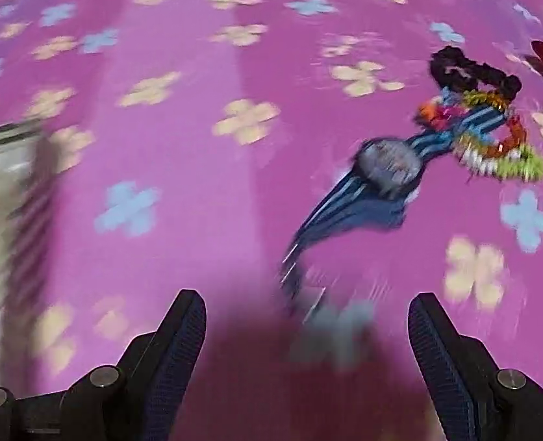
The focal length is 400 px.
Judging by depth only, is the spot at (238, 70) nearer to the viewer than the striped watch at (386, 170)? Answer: no
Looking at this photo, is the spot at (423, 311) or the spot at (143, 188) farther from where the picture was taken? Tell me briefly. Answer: The spot at (143, 188) is further away.
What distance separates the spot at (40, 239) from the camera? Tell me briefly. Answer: The depth is 20.5 centimetres.
